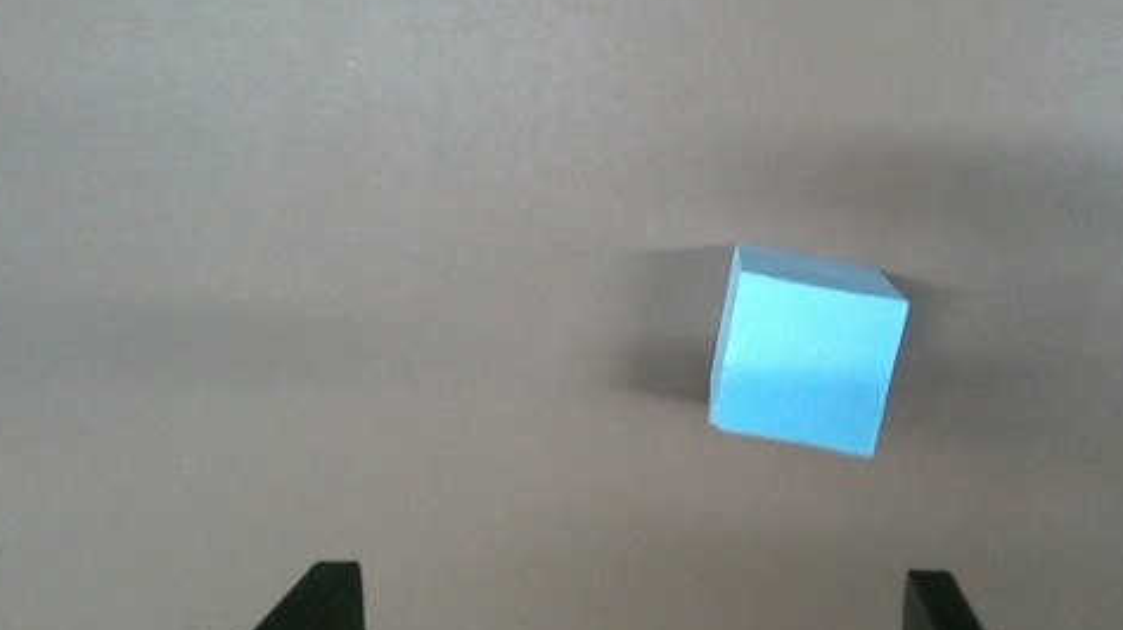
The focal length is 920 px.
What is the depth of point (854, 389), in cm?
32.7
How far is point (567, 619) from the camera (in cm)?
40.6
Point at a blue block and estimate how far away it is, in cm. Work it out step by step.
Position in the image: (809, 342)
Opposite edges: (718, 333), (891, 366)
Apparent span = sqrt((891 - 718)^2 + (366 - 333)^2) = 176 px
Actual span ≈ 6.2 cm
Depth = focal length * actual span / apparent span = 920 * 6.2 / 176 = 32.4 cm
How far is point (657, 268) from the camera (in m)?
0.379
